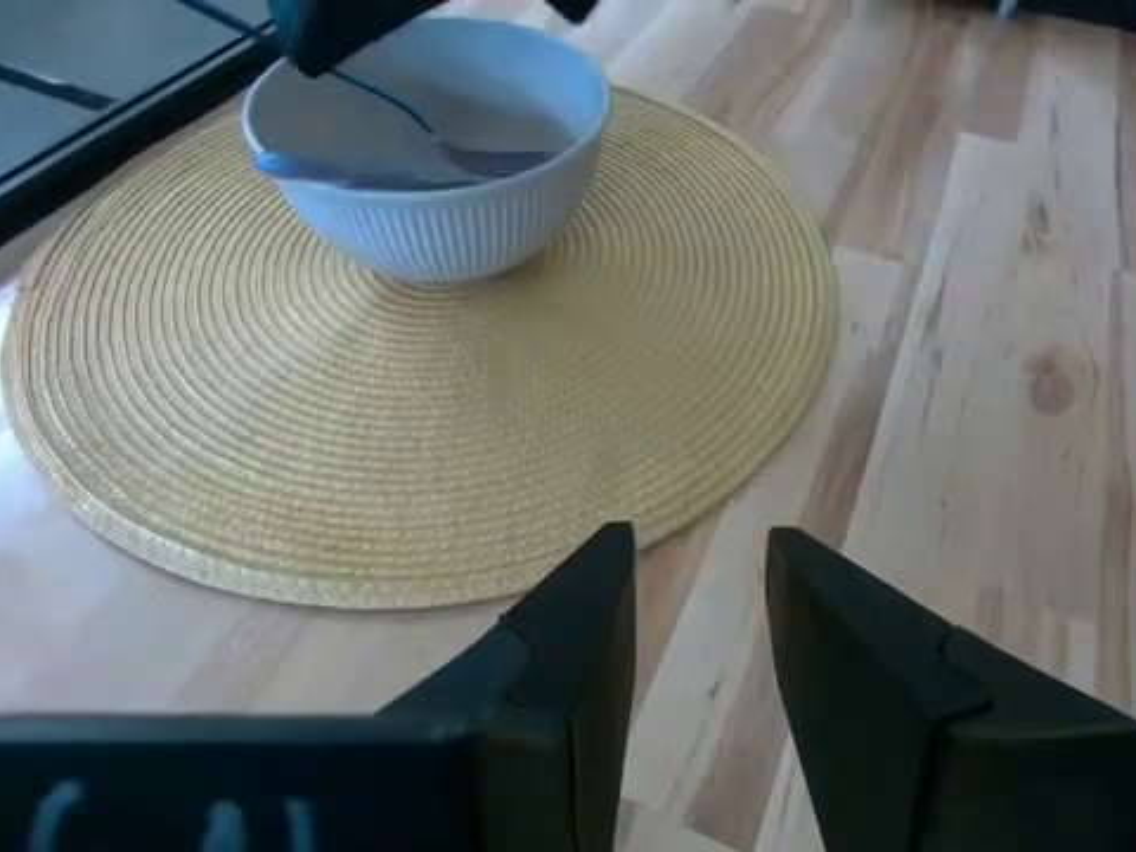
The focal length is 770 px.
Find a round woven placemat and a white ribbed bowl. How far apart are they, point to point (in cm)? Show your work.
Round woven placemat: at (427, 405), depth ≈ 31.0 cm
White ribbed bowl: at (439, 143), depth ≈ 37.9 cm
Difference in the image plane ≈ 13.4 cm
Depth difference = 37.9 - 31.0 = 6.9 cm
Straight-line distance = √(difference in the image plane² + depth difference²) = √(13.4² + 6.9²) = 15.1 cm
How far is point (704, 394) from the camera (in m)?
0.317
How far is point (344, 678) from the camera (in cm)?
24.2
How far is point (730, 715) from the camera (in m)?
0.238
